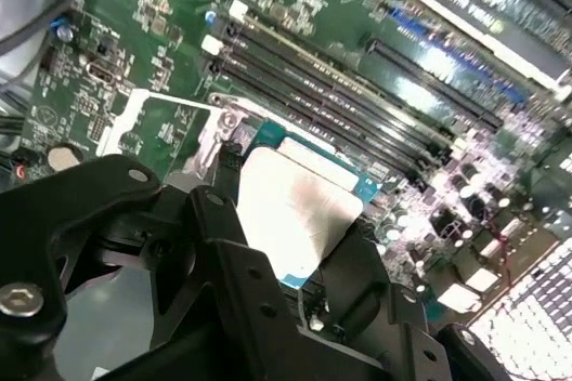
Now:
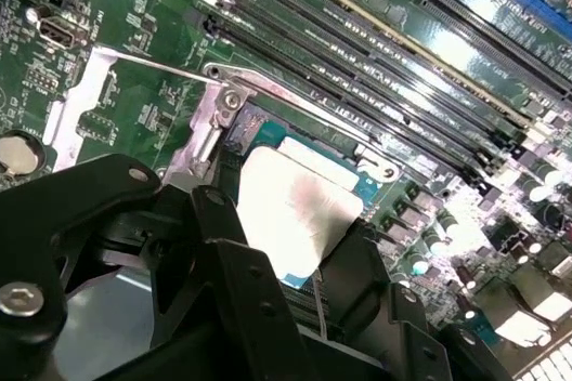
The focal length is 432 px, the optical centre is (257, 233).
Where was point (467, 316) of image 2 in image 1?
[419, 290]
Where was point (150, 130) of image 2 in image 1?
[167, 142]
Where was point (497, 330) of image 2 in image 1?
[441, 300]
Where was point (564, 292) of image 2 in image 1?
[492, 269]
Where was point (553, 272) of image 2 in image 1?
[482, 253]
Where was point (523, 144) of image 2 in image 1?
[452, 154]
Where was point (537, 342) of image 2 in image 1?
[471, 309]
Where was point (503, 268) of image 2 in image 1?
[447, 251]
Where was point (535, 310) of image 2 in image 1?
[468, 283]
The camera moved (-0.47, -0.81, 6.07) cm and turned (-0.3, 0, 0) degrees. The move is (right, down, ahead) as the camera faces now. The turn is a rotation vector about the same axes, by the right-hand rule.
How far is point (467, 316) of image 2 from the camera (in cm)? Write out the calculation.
Same point in image 1: (419, 290)
Lens distortion: small
With the camera's turn undone = (419, 290) rotated by (0.3, 0, 0) degrees = (419, 288)
Disparity in x = 419 - 467 = -48 px
Pixels from centre = 419 - 257 = 162 px
Depth = (focal length * move right - pixels from centre * move ahead) / disparity = (432 * (-0.47) - 162 * 6.07) / (-48) = (-203.04 - 983.34) / (-48) = -1186.38 / (-48) = 24.7 cm
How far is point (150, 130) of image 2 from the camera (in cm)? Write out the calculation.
Same point in image 1: (167, 142)
Lens distortion: small
With the camera's turn undone = (167, 142) rotated by (0.3, 0, 0) degrees = (167, 140)
Disparity in x = 167 - 150 = 17 px
Pixels from centre = 167 - 257 = -90 px
Depth = (focal length * move right - pixels from centre * move ahead) / disparity = (432 * (-0.47) - (-90) * 6.07) / 17 = (-203.04 - (-546.3)) / 17 = 343.26 / 17 = 20.2 cm
